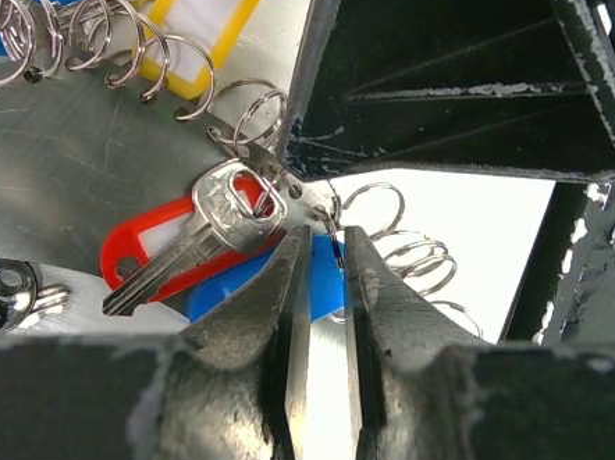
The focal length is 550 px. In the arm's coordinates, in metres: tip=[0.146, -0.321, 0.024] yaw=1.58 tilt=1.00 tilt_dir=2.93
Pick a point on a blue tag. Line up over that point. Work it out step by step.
Blue tag: at (327, 280)
Where the gripper would land: (319, 236)
Gap right in the picture ≈ 0.001 m
Gap up in the picture ≈ -0.012 m
Picture right, in the arm's axes = (cos(yaw), sin(yaw)) = (cos(1.58), sin(1.58)) = (-0.009, 1.000)
Picture up, in the arm's axes = (-sin(yaw), cos(yaw)) = (-1.000, -0.009)
Move = gap right × picture right + gap up × picture up = 0.001 × (-0.009, 1.000) + (-0.012) × (-1.000, -0.009) = (0.012, 0.001) m
Target = tip + move = (0.146, -0.321) + (0.012, 0.001) = (0.158, -0.320) m
Distance to move = √(0.012² + 0.001²) = 0.012 m
Already lined up (within 0.02 m)? 0.012 < 0.02, so yes
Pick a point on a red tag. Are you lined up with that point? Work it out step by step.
Red tag: at (145, 234)
Where the gripper would land: (319, 236)
Gap right in the picture ≈ -0.047 m
Gap up in the picture ≈ 0.001 m
Picture right, in the arm's axes = (cos(yaw), sin(yaw)) = (cos(1.58), sin(1.58)) = (-0.009, 1.000)
Picture up, in the arm's axes = (-sin(yaw), cos(yaw)) = (-1.000, -0.009)
Move = gap right × picture right + gap up × picture up = -0.047 × (-0.009, 1.000) + 0.001 × (-1.000, -0.009) = (-0.001, -0.047) m
Target = tip + move = (0.146, -0.321) + (-0.001, -0.047) = (0.145, -0.368) m
Distance to move = √((-0.001)² + (-0.047)²) = 0.047 m
Lined up (within 0.02 m)? 0.047 ≥ 0.02, so no
